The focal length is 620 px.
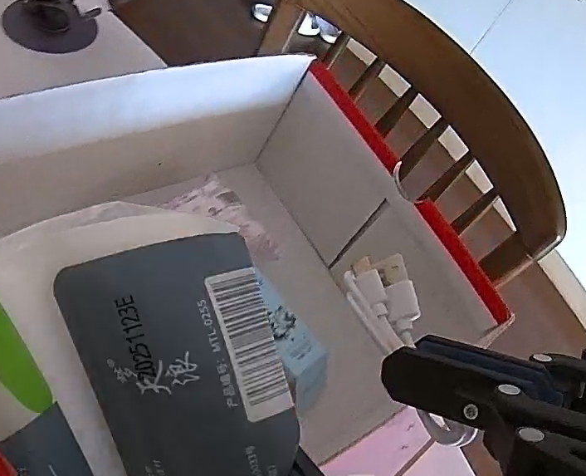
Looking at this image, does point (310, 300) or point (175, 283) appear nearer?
point (175, 283)

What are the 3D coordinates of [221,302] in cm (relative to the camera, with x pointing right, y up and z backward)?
(-1.4, -1.3, -12.4)

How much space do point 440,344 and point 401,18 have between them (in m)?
0.587

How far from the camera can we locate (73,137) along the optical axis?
12.58 inches

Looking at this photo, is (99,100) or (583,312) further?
(583,312)

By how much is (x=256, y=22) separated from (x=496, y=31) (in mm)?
788

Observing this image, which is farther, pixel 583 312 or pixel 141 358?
pixel 583 312

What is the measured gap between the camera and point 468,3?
177.7 cm

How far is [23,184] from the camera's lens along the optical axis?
1.050 feet

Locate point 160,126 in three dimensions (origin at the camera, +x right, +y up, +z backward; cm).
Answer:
(-7.7, 6.7, -36.2)

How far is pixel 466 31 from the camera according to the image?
5.980ft

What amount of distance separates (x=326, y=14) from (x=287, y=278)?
1.454ft

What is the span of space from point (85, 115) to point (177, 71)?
0.057 m

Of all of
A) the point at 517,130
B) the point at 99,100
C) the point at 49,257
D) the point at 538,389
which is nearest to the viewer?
the point at 49,257

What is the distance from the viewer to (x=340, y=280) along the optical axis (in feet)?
1.423

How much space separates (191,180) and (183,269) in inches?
12.55

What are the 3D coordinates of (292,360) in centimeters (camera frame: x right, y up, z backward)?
(0.0, -6.8, -34.4)

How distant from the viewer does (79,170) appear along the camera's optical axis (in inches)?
13.61

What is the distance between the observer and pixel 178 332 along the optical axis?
0.388ft

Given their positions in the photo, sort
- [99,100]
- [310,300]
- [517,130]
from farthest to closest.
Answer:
[517,130] → [310,300] → [99,100]

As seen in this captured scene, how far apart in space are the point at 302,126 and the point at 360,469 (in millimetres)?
226

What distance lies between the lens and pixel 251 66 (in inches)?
14.50

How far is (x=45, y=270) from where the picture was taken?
0.110m
